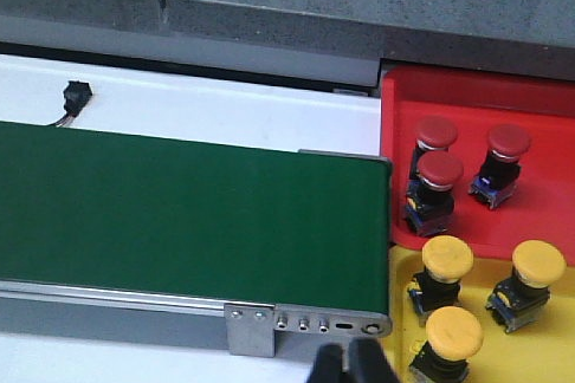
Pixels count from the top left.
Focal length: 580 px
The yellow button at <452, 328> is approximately 0.036 m in width.
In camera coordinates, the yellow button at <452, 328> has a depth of 0.383 m.
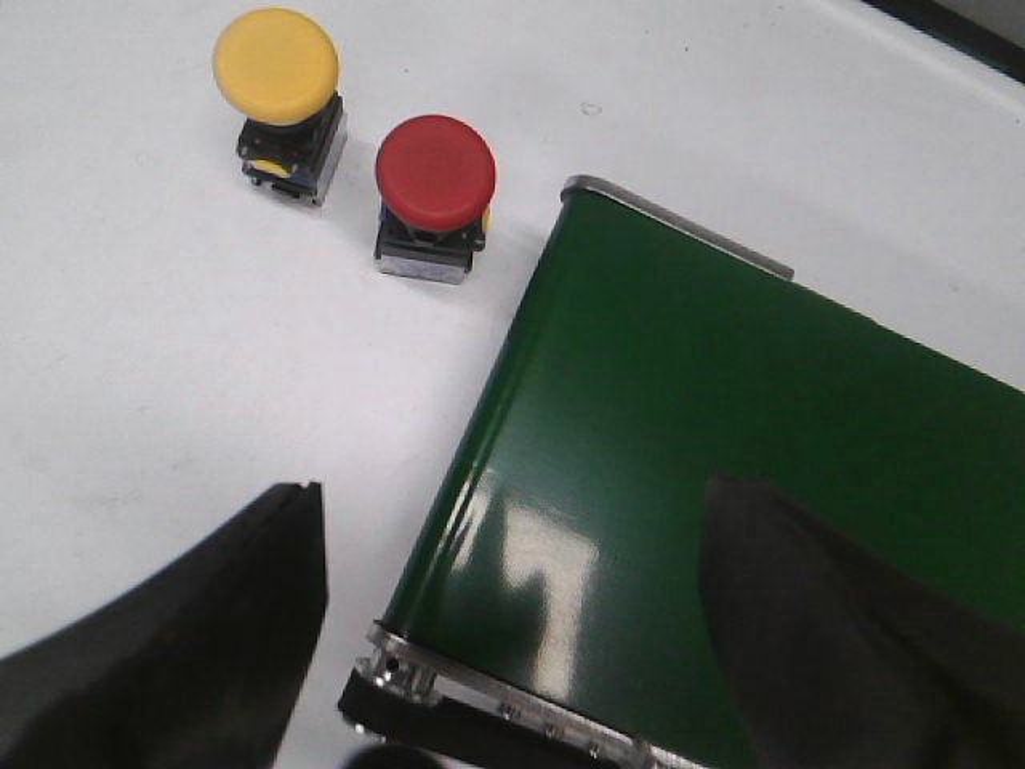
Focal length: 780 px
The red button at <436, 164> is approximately 0.037 m in width.
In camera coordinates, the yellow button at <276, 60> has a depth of 0.249 m.
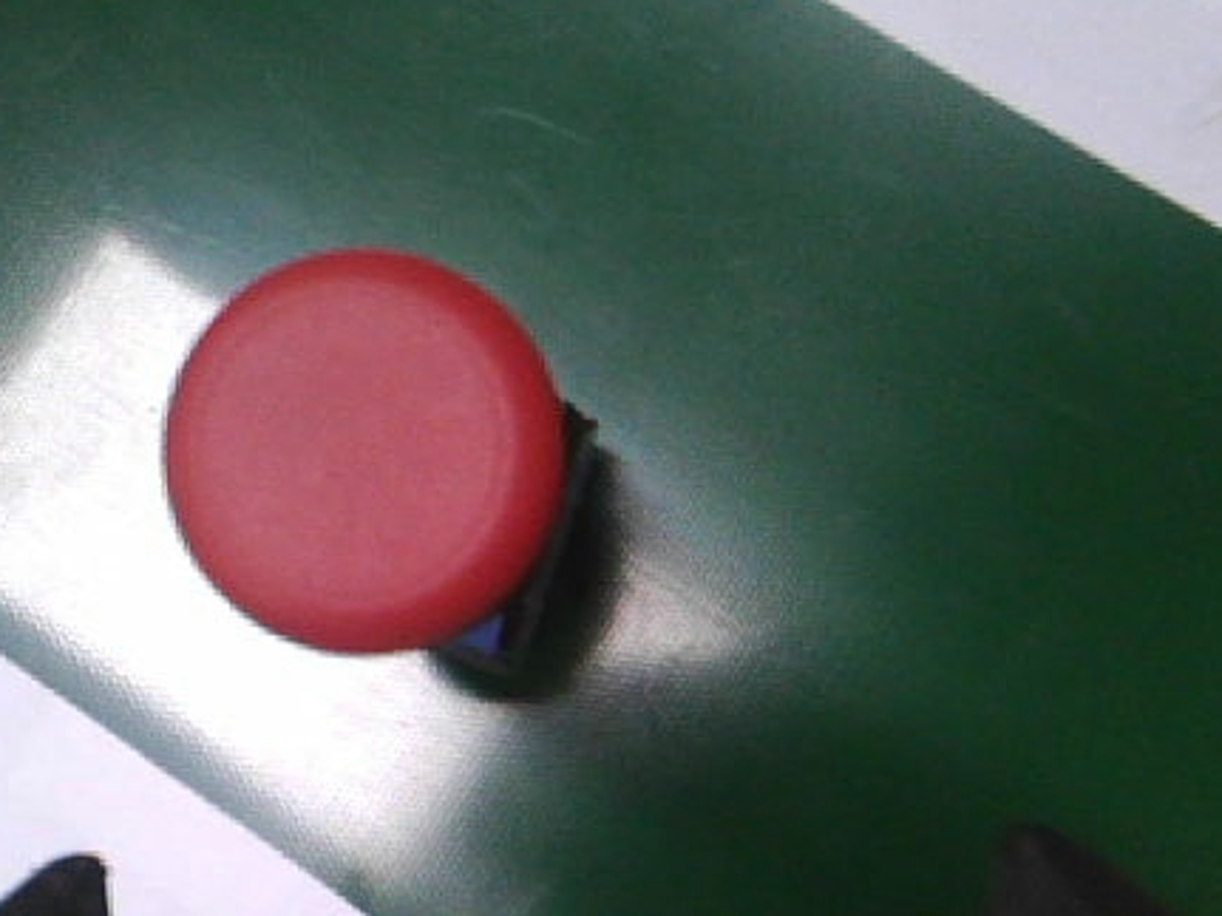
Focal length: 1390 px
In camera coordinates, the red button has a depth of 0.121 m.
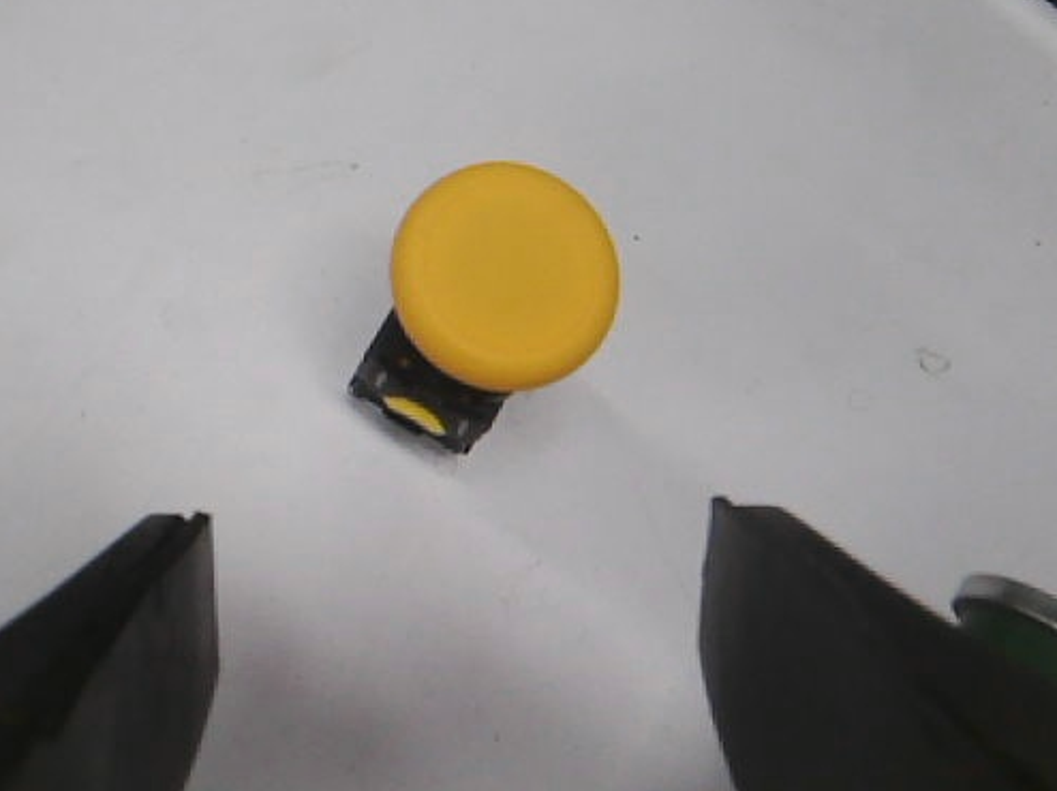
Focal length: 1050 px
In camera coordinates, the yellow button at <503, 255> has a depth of 0.171 m.
